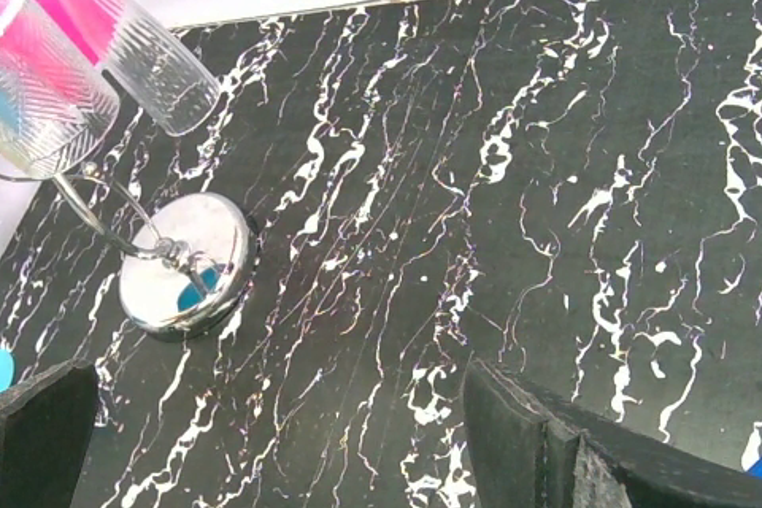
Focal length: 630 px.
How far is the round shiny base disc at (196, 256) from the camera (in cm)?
56.0
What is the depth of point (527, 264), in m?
0.431
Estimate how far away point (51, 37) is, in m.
0.303
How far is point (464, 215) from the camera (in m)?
0.471
